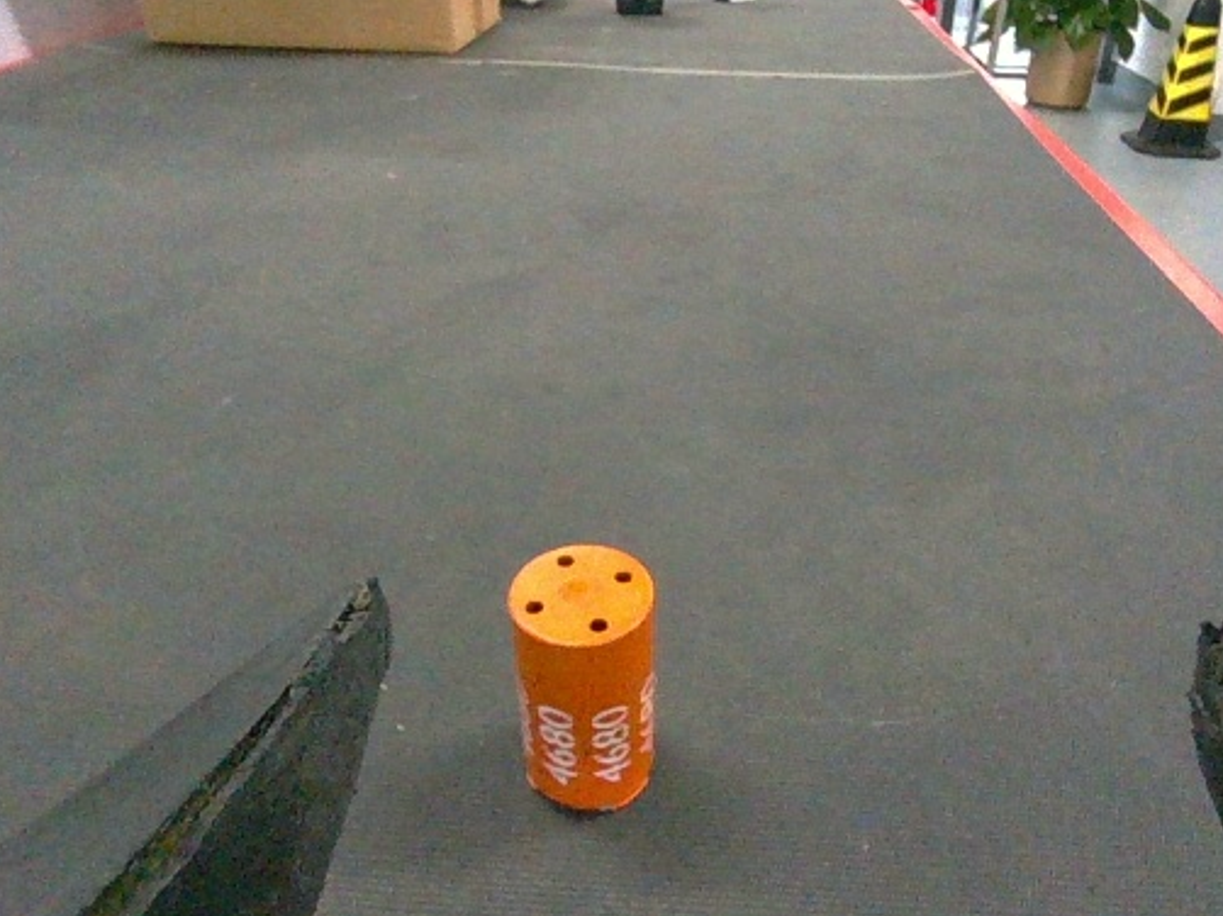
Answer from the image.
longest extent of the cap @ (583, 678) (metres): 0.090
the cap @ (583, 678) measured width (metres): 0.044
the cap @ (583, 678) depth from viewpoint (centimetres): 29.0
